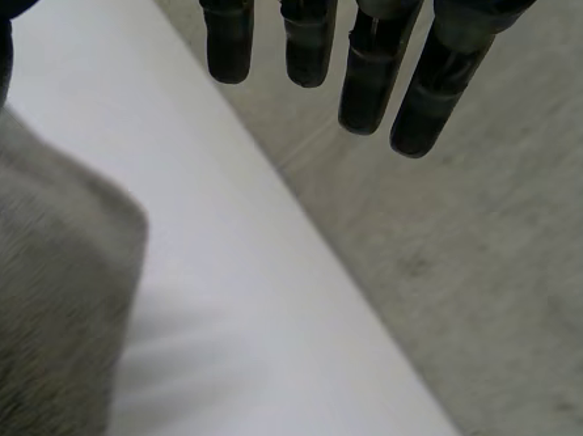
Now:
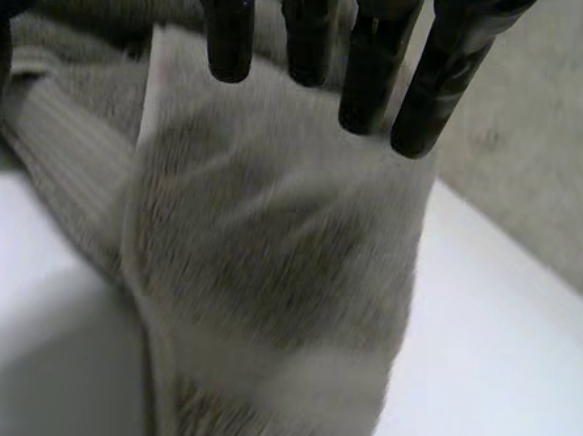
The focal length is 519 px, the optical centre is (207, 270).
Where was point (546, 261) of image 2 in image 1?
[443, 402]
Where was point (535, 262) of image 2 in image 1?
[430, 400]
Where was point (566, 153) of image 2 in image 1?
[482, 297]
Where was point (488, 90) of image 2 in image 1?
[421, 214]
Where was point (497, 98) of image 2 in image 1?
[428, 224]
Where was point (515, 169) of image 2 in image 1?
[431, 299]
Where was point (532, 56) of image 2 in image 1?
[468, 192]
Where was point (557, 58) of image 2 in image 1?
[490, 200]
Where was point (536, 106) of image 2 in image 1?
[463, 242]
